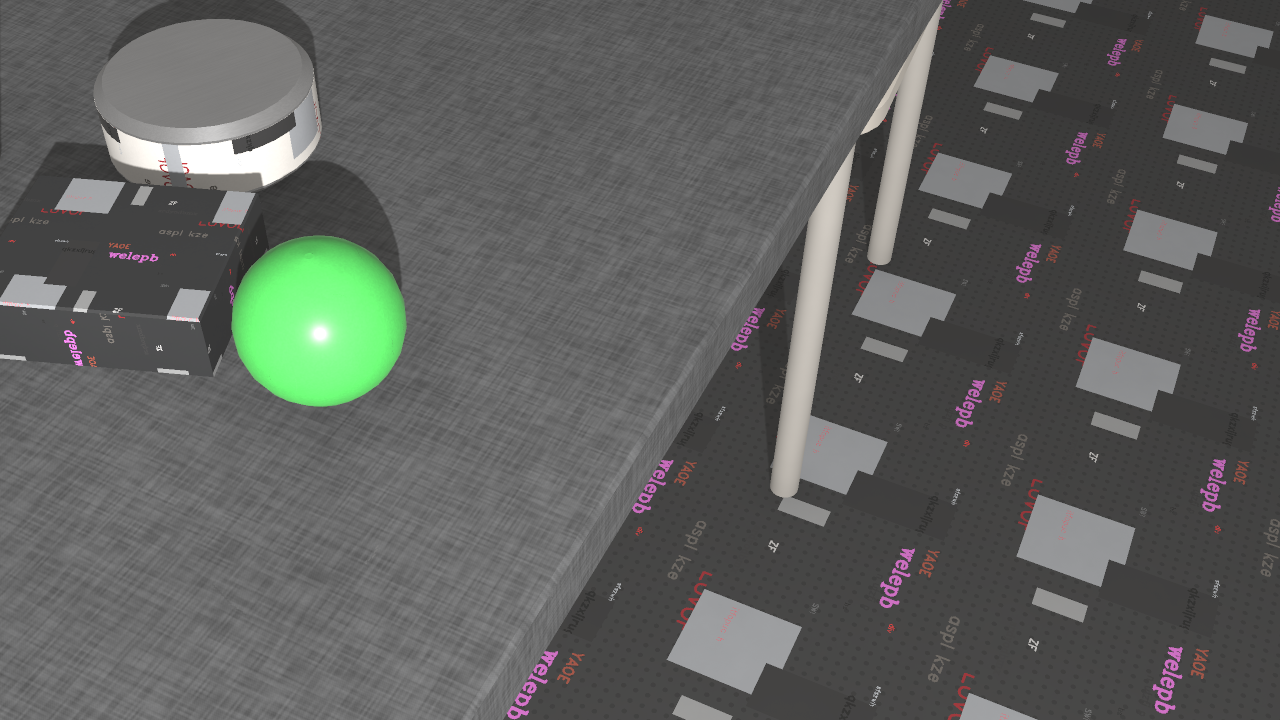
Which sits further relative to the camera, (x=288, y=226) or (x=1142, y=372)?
(x=1142, y=372)

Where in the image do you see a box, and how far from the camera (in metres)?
[125,274], 0.493 metres

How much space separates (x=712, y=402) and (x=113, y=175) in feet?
3.223

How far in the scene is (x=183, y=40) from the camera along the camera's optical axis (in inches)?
22.98

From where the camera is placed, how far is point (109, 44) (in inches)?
25.31

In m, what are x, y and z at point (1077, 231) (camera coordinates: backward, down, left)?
(-1.729, -0.154, -0.526)

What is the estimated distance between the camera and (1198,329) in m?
1.612

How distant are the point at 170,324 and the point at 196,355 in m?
0.015

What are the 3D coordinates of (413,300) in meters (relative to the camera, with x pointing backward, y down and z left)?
(-0.529, -0.022, 0.083)

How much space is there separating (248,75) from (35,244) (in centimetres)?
11.2

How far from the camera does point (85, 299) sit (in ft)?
1.587

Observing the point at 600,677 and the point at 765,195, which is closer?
the point at 765,195

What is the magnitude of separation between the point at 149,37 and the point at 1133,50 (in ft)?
5.633

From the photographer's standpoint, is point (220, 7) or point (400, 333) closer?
point (400, 333)

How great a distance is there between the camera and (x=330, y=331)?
0.452 meters

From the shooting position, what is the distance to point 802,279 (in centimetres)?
122.9

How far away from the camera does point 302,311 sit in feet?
1.477

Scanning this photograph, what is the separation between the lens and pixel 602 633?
129.9cm
